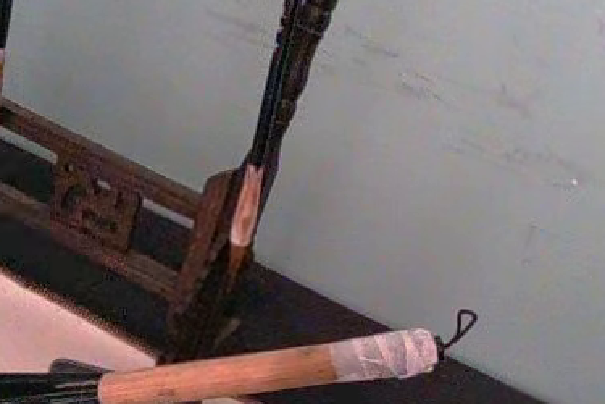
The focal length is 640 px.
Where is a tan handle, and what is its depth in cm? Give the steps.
Pixel: (397, 353)
Edges: (99, 392), (436, 350)
Span in the image = √((436 − 99)² + (392 − 350)²) = 340 px
True span ≈ 11.5 cm
Depth = focal length × true span ÷ span in the image = 640 × 11.5 ÷ 340 = 21.6 cm
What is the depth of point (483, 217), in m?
0.44
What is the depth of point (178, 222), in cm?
50.4
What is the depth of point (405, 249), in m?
0.47
